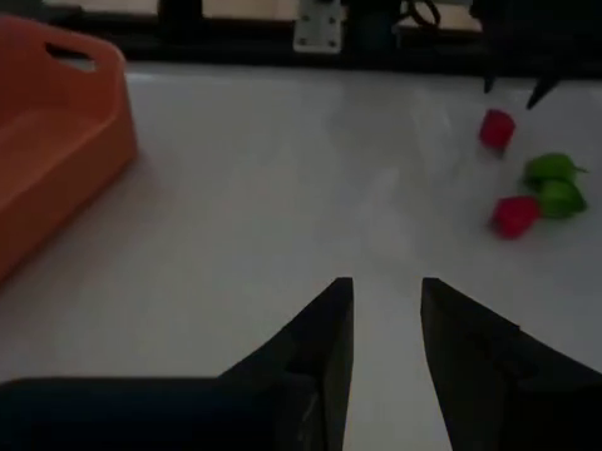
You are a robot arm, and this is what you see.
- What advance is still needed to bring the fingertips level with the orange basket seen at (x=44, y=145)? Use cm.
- approx. 22.9 cm
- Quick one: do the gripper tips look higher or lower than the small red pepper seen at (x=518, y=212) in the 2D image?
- lower
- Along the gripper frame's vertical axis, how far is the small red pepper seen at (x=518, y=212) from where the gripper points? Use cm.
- down 3.3 cm
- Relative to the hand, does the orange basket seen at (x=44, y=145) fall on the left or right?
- left
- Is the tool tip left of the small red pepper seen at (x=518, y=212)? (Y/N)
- Y
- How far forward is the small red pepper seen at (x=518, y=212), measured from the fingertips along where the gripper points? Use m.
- approx. 0.184 m
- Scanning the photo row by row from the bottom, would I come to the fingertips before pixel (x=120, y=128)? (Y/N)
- Y
